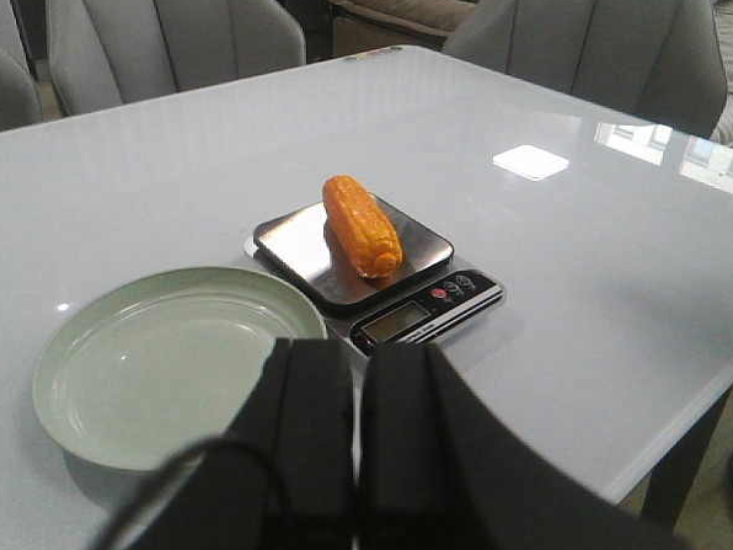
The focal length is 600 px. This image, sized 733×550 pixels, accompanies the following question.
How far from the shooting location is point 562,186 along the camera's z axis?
695 millimetres

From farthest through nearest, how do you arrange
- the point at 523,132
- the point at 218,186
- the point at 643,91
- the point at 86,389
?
the point at 643,91
the point at 523,132
the point at 218,186
the point at 86,389

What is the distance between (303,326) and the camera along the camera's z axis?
18.21 inches

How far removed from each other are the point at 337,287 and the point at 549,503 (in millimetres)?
406

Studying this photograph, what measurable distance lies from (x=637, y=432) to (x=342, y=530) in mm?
399

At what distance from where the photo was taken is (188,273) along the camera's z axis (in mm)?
497

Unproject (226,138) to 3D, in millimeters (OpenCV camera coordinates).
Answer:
(-182, -178, 776)

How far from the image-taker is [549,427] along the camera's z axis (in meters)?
0.419

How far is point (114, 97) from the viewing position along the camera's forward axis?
107.3 centimetres

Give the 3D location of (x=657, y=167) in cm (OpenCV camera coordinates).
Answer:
(35.5, -13.1, 74.2)

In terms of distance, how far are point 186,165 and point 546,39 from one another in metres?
0.734

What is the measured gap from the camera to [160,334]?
466 millimetres

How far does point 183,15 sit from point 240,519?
4.039 feet

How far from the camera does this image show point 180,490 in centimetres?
7.2

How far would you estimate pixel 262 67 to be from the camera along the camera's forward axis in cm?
118.0

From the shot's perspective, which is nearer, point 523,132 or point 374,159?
point 374,159

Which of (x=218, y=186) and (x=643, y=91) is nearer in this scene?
(x=218, y=186)

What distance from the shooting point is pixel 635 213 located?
65.3cm

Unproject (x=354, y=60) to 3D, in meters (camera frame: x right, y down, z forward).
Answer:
(-0.021, -0.376, 1.045)

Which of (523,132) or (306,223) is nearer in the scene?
(306,223)

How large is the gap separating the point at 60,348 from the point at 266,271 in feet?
0.561

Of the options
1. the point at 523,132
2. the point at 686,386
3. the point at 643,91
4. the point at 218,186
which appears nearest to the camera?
the point at 686,386

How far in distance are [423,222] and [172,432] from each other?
1.094 feet
